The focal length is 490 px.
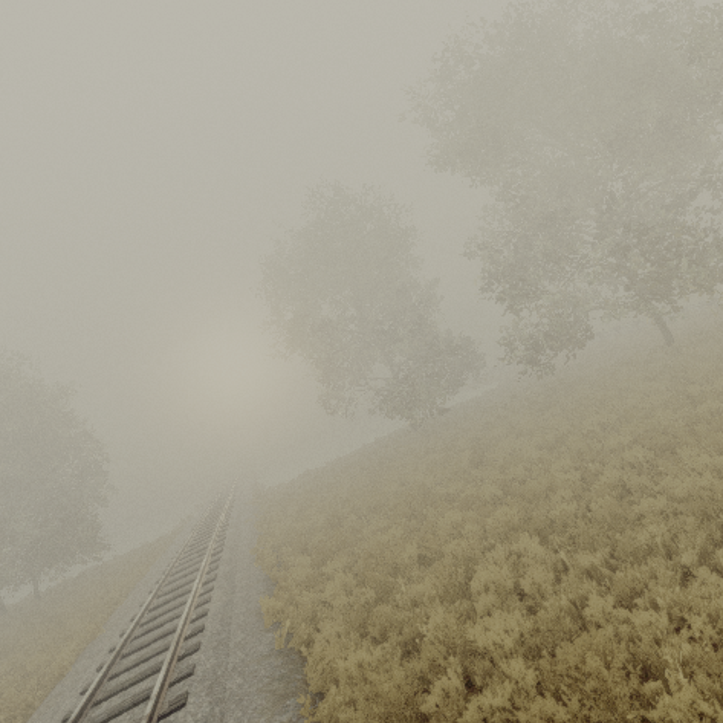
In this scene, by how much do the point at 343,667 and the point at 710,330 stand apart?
22600 millimetres

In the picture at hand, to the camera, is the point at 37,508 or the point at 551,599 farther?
the point at 37,508

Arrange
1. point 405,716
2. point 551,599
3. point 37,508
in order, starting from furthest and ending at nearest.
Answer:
point 37,508 > point 551,599 > point 405,716

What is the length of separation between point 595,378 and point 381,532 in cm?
1521

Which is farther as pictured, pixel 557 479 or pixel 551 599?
pixel 557 479

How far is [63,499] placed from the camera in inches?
1175

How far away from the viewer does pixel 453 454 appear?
807 inches

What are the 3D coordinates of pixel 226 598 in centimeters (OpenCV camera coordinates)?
(-344, 599, 1306)

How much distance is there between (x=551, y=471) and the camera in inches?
489

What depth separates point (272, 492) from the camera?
3485 centimetres

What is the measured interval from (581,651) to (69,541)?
31.6m

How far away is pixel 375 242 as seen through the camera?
31718mm

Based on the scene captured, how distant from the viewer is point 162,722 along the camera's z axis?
305 inches

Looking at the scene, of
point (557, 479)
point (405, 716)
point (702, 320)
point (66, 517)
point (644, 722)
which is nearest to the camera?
point (644, 722)

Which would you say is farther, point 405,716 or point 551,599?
point 551,599

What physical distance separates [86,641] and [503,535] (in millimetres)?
13842

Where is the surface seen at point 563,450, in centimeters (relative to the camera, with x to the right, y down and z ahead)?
(566, 241, 1404)

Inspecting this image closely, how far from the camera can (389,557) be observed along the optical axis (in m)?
11.0

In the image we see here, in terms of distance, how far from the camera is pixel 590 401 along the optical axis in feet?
60.1

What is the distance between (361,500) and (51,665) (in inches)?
406

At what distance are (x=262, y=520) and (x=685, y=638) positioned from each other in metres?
20.5

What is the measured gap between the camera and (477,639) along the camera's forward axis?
21.2 feet
